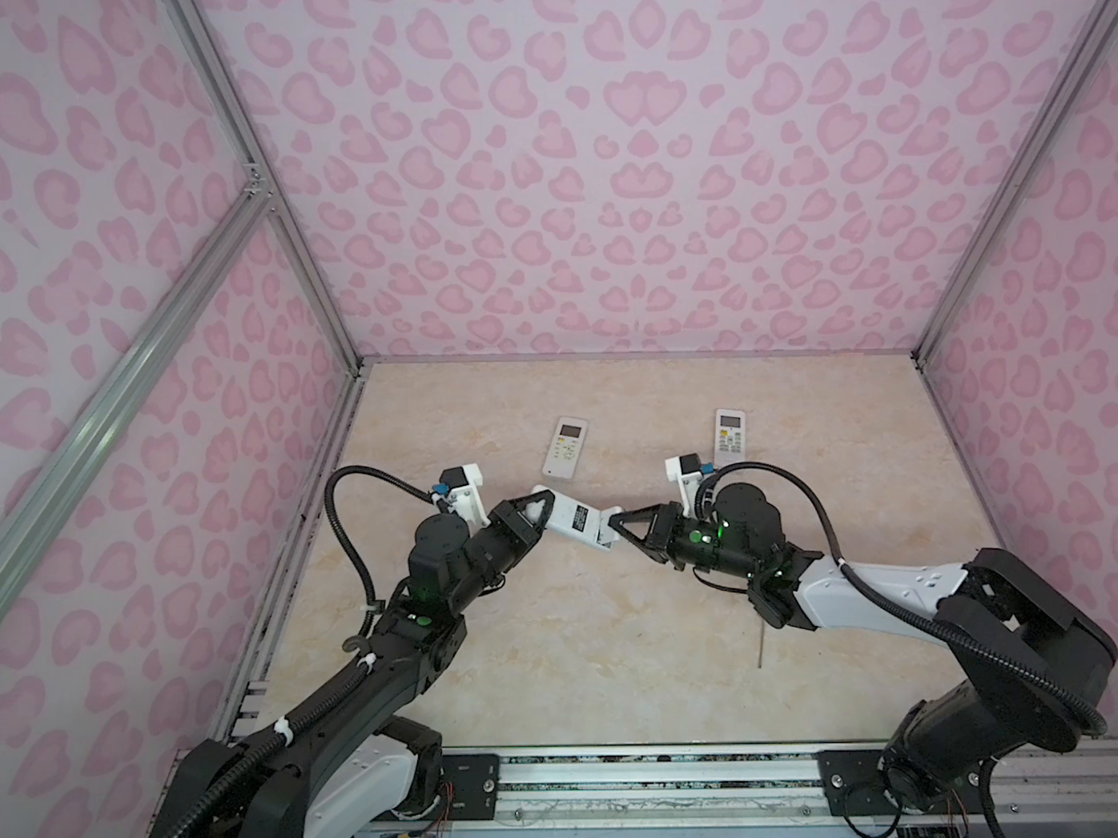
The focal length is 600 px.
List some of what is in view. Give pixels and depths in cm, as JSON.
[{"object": "white remote control", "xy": [566, 446], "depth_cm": 106.8}, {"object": "aluminium base rail", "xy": [625, 787], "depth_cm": 75.9}]
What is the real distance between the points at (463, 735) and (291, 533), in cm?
47.3
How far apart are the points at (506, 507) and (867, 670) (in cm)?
56.4
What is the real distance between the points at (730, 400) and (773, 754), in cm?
60.5
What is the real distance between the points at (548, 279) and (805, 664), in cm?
77.0
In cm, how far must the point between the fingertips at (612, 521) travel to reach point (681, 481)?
11.0
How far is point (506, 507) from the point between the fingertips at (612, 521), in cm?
15.5
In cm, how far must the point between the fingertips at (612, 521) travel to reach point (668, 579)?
18.4
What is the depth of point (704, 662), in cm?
84.9
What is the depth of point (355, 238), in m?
1.043
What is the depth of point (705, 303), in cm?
117.0
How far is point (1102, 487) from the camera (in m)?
0.845
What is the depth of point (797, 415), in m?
1.140
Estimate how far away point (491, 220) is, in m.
1.028
